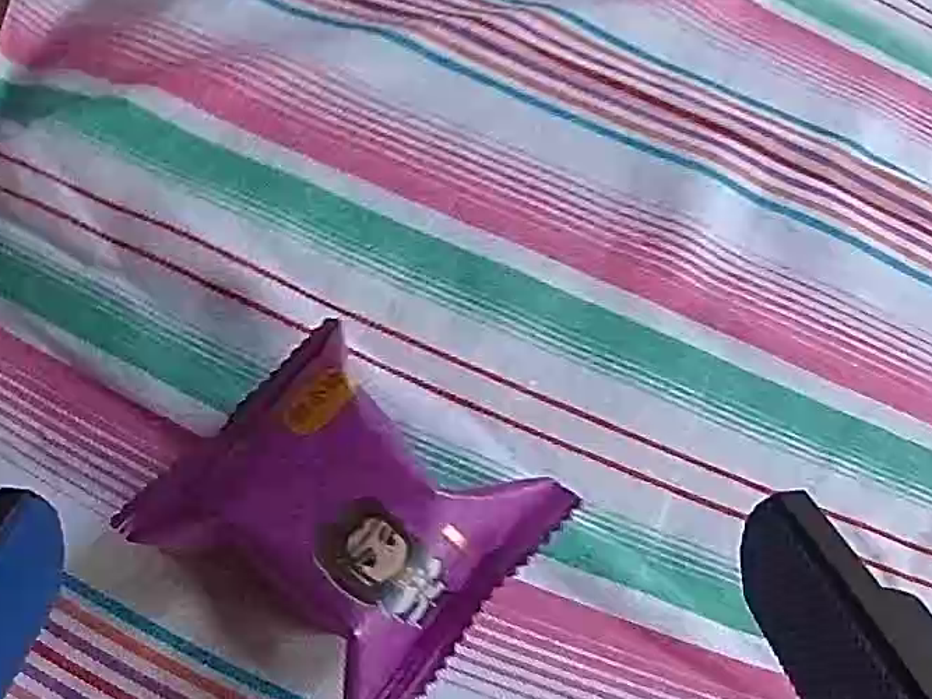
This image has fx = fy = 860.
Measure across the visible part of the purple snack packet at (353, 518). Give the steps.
Actual span ≈ 5.5 cm
Opposite edges: (232, 415), (471, 618)
Span in the image = √((471 − 232)² + (618 − 415)²) = 314 px
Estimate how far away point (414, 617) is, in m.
0.13
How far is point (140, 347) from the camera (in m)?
0.18
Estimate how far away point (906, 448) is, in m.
0.18
